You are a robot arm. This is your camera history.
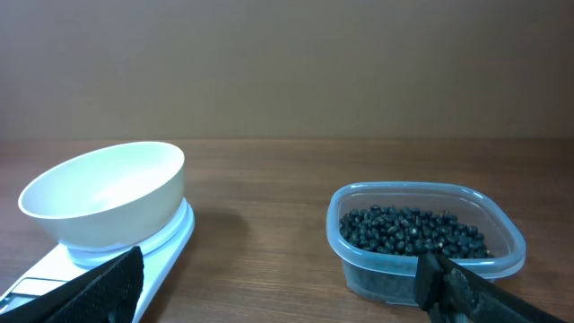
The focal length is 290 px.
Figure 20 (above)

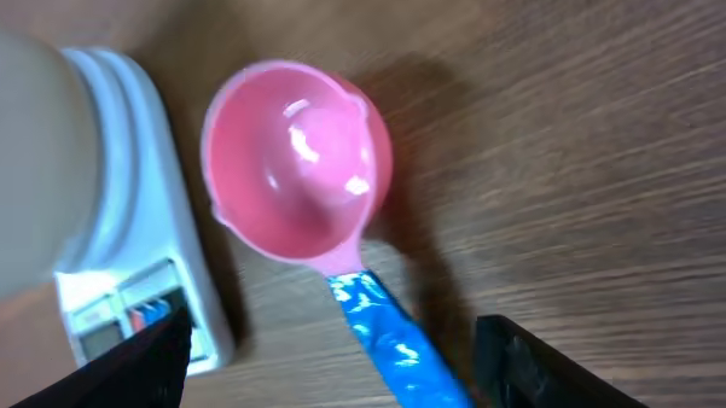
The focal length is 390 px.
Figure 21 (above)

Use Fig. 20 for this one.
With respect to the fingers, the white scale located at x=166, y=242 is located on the left.
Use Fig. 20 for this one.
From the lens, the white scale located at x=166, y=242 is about 33.1 centimetres away.
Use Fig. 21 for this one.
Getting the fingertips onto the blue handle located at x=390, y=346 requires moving 1.8 centimetres right, 3.4 centimetres down and 2.9 centimetres forward.
